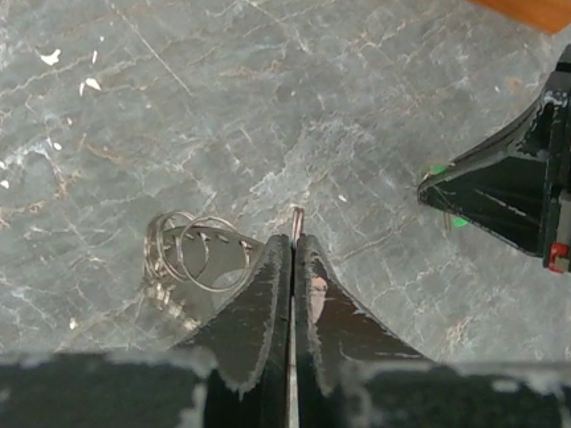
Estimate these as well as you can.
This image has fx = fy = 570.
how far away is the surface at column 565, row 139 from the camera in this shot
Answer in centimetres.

It's roughly 25 centimetres from the lens.

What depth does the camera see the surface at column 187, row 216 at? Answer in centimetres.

Maybe 31 centimetres.

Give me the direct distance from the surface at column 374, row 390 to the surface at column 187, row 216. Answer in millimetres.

Around 281 millimetres.

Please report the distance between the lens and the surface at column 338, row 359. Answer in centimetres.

Around 7 centimetres.

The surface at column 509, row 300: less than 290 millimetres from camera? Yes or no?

No.

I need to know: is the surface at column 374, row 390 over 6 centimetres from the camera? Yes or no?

No.

